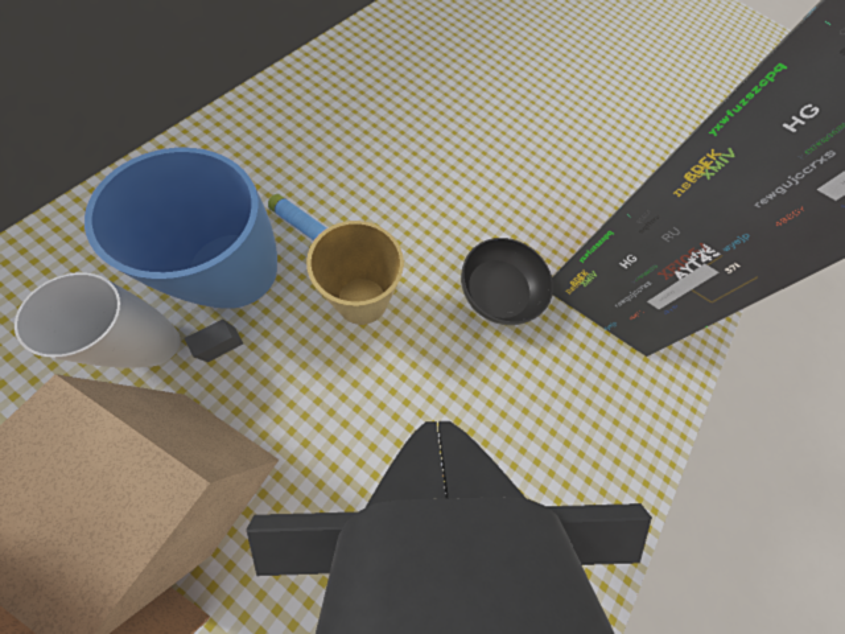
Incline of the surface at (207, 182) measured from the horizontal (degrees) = 85
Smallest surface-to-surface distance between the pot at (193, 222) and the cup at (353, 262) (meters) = 0.04
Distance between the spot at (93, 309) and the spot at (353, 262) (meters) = 0.20
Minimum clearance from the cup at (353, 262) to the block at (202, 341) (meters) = 0.09
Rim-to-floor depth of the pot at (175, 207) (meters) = 0.09
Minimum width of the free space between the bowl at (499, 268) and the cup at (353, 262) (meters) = 0.07
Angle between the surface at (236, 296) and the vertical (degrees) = 11
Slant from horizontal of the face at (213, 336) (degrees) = 0
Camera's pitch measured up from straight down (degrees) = 20
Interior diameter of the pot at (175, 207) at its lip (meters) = 0.10
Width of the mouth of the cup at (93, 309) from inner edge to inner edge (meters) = 0.05
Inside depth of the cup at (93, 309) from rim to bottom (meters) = 0.08
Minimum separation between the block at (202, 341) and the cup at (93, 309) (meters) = 0.01
